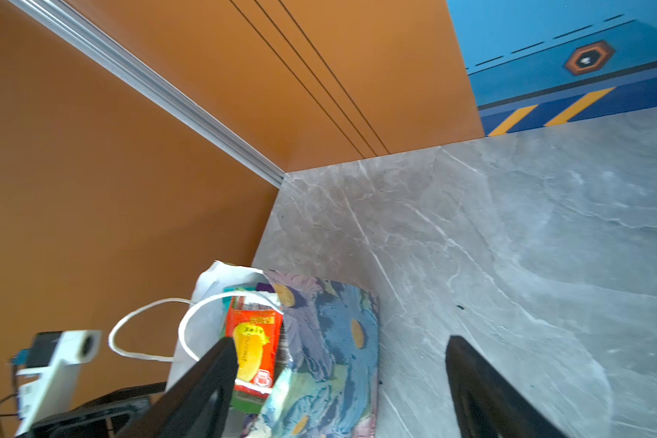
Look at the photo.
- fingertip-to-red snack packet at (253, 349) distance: 25 centimetres
